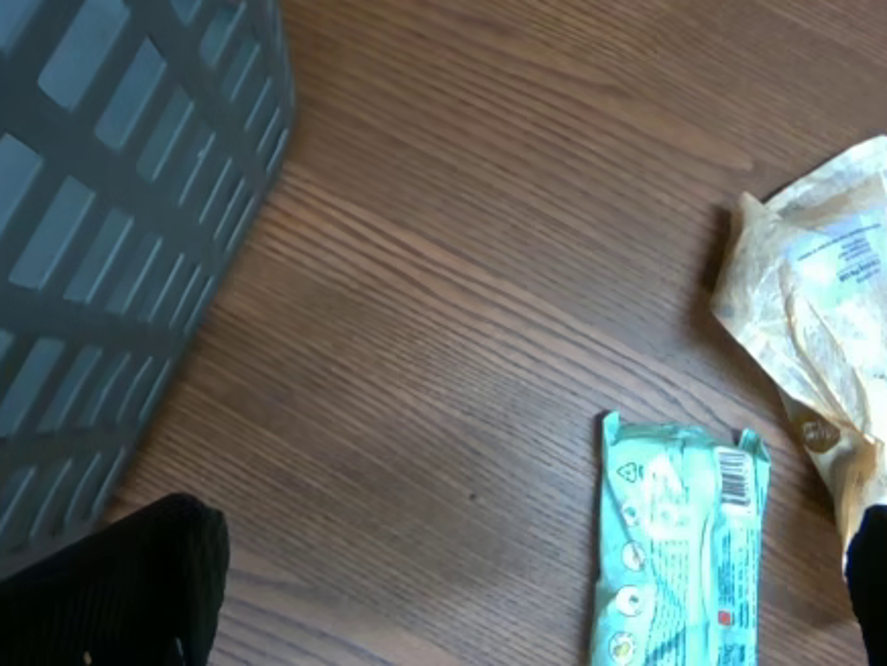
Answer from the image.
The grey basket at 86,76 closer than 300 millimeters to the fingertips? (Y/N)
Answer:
Y
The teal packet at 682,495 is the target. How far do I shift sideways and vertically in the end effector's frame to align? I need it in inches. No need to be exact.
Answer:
3 inches right / 5 inches down
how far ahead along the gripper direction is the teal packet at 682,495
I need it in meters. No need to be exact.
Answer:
0.16 meters
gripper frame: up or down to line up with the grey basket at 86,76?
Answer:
up
